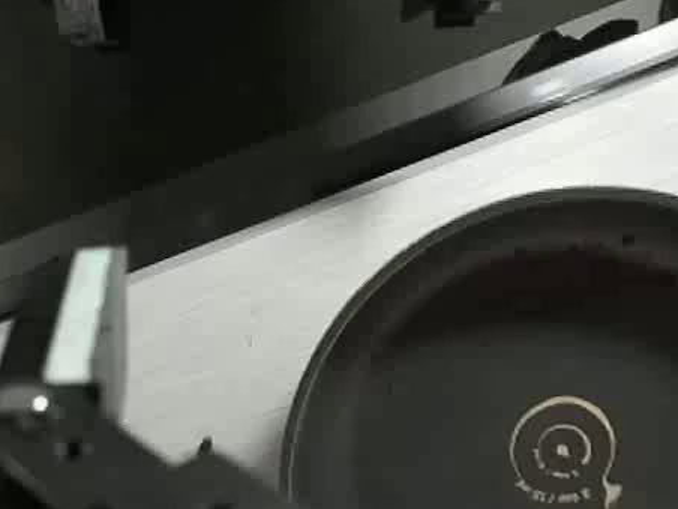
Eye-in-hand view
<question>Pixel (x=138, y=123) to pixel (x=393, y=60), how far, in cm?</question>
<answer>Approximately 35.0 cm</answer>
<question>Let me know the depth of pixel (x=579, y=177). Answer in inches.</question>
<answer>Approximately 24.4 in</answer>
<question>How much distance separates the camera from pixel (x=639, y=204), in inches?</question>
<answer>Approximately 22.4 in</answer>
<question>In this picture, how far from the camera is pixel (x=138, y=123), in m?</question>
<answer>Approximately 1.451 m</answer>
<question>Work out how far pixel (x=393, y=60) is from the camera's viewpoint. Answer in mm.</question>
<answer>Approximately 1456 mm</answer>
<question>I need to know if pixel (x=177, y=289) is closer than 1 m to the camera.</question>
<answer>Yes</answer>
